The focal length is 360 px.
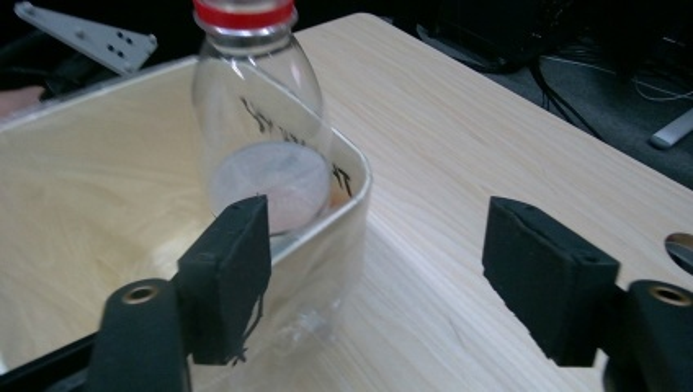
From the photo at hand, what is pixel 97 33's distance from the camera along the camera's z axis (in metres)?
0.27

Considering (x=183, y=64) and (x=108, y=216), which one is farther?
(x=108, y=216)

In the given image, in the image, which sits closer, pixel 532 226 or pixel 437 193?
pixel 532 226

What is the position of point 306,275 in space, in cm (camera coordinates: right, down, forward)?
(-1.8, 3.7, 16.4)

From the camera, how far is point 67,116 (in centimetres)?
19.8

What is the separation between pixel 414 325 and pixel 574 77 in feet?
6.05

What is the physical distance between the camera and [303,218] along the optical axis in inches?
6.41

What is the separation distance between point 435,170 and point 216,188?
267 millimetres

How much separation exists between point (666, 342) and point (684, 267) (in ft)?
1.21

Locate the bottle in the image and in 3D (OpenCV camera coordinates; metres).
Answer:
(260, 147), at (-0.033, -0.019, 0.139)

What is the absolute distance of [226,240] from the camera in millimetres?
75

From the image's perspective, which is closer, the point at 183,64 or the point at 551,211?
the point at 183,64

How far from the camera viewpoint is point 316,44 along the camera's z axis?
53.2 centimetres

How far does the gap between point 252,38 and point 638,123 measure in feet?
6.02

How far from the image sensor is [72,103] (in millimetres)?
197

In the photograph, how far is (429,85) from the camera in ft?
1.55

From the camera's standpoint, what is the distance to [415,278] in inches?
11.51

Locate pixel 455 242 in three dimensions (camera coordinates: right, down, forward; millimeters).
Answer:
(97, 42, 316)
